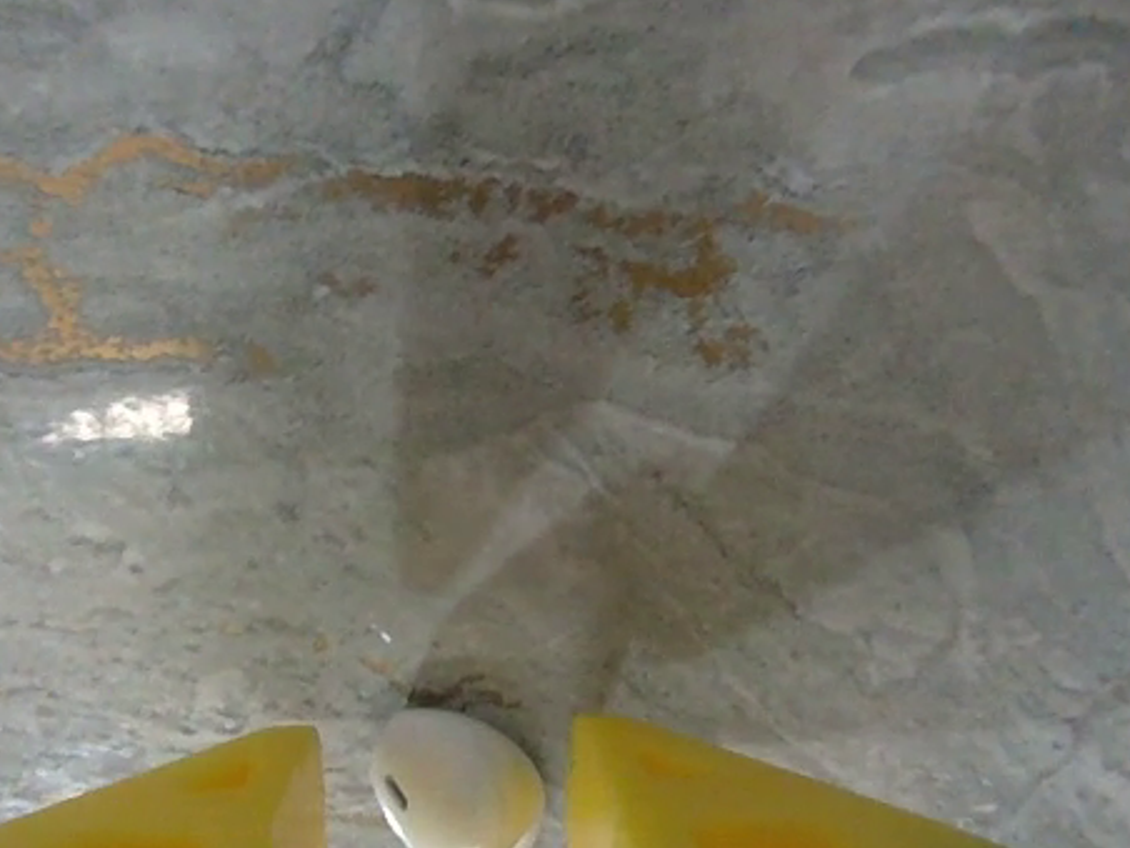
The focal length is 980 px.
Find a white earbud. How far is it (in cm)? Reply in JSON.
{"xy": [458, 786], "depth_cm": 9.4}
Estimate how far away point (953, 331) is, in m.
0.074
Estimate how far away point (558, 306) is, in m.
0.076
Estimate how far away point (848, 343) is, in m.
0.075
